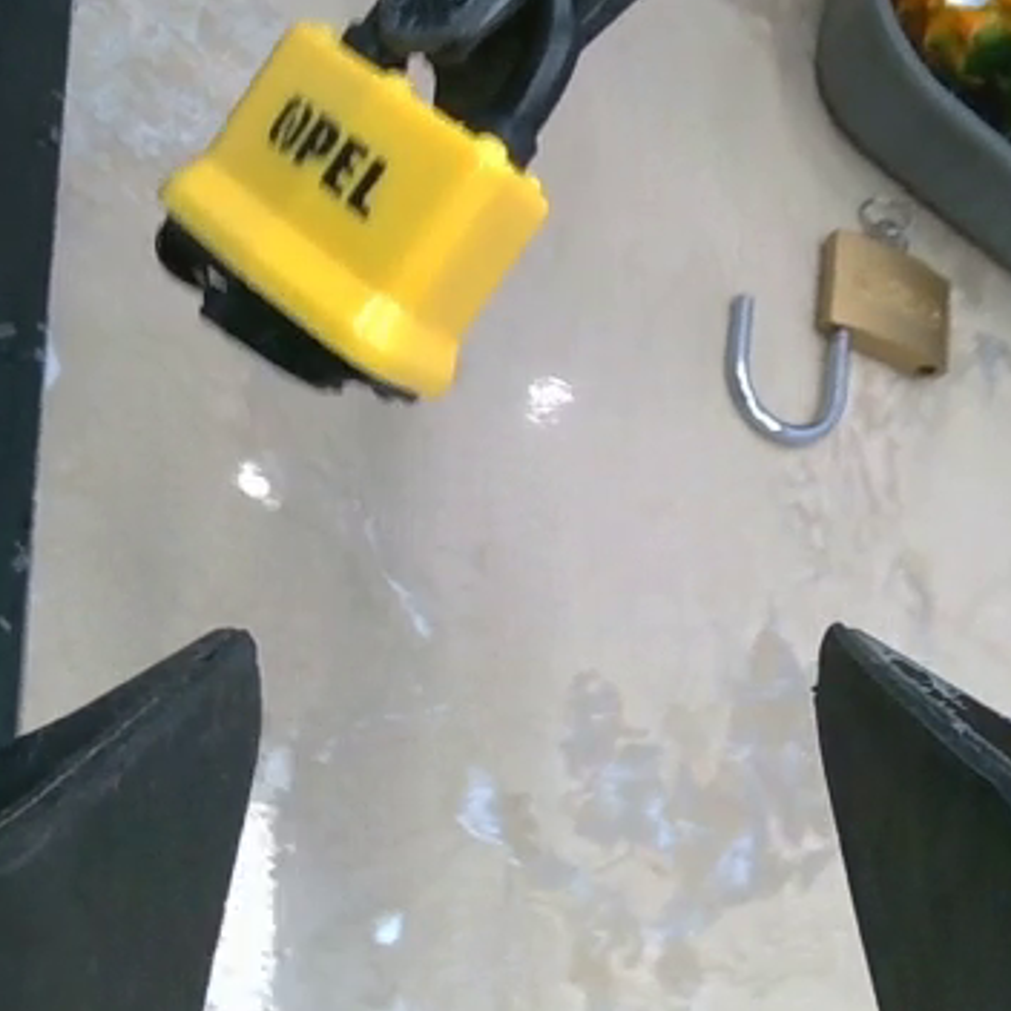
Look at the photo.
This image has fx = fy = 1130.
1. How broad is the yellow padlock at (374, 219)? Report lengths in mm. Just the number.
44
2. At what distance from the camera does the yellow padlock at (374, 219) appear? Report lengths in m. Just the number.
0.146
